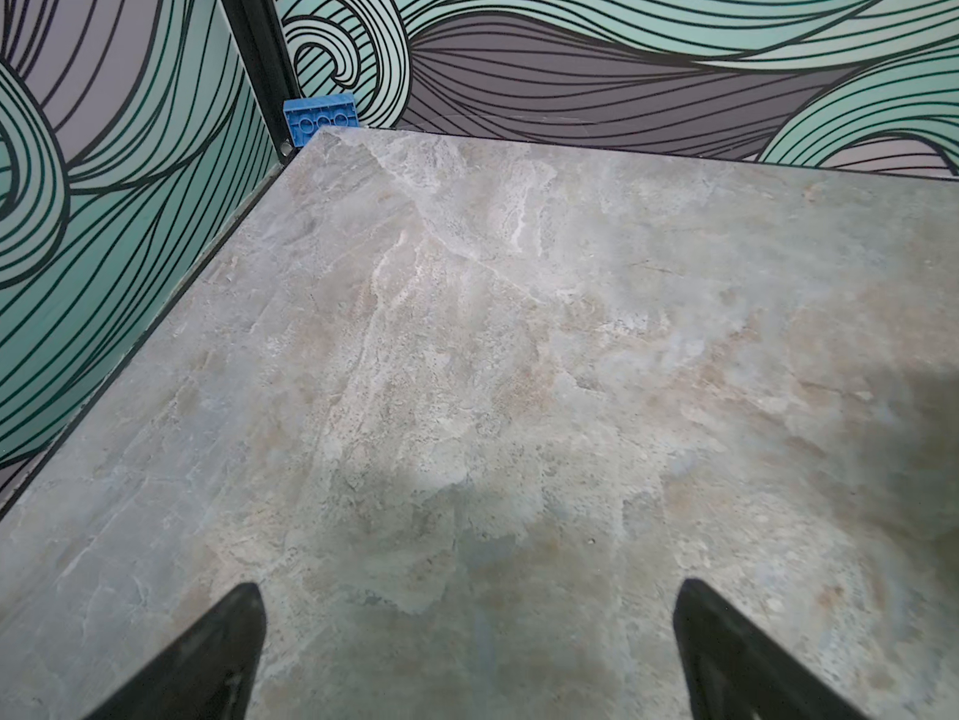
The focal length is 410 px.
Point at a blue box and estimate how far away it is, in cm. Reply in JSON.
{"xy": [311, 114], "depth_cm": 39.7}
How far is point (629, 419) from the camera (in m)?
0.204
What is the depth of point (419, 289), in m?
0.265
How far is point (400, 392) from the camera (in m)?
0.221
